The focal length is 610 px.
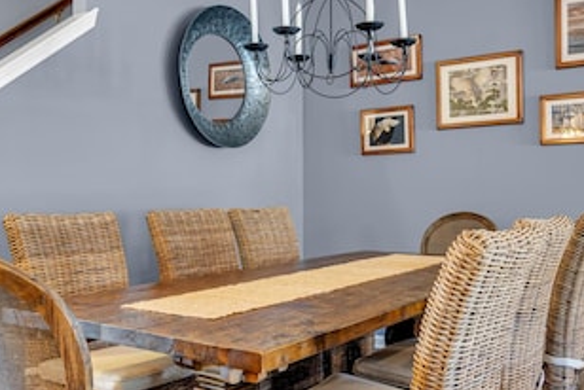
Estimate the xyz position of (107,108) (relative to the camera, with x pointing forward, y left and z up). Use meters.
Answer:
(3.00, 0.91, 0.43)

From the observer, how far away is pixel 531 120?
346cm

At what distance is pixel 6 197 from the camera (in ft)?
8.47

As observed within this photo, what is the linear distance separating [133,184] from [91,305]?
1.51 m

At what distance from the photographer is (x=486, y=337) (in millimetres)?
1219

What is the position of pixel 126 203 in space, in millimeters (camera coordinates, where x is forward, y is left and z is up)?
(3097, 847, -43)

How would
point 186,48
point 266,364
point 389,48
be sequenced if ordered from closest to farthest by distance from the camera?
1. point 266,364
2. point 186,48
3. point 389,48

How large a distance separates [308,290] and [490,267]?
90cm

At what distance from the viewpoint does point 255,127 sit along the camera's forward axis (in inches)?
150

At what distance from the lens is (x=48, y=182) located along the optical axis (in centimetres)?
273

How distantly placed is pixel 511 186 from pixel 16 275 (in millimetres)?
3047

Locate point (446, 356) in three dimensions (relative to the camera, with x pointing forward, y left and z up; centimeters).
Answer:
(115, -29, -31)

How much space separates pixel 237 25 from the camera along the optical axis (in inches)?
145

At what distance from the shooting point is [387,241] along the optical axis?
3977 mm

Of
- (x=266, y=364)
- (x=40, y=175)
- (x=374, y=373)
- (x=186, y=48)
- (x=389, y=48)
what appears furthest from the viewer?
(x=389, y=48)

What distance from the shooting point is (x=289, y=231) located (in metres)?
3.06

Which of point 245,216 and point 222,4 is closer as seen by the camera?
point 245,216

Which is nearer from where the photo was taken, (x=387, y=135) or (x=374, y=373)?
(x=374, y=373)

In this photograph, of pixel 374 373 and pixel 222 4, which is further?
pixel 222 4

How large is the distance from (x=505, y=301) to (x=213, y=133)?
254cm

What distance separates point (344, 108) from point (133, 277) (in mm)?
1872

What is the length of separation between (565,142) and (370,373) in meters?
1.97

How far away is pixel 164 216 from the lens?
252 centimetres
